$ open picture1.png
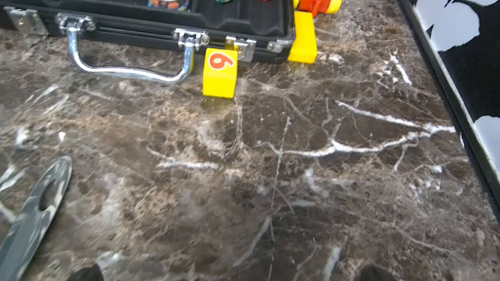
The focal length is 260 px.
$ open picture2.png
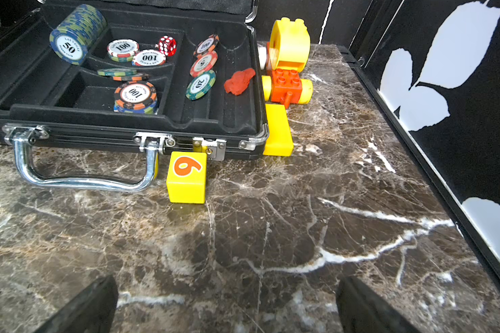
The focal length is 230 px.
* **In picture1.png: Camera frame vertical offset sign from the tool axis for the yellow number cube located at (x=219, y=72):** Up
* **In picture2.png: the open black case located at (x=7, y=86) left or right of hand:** Left
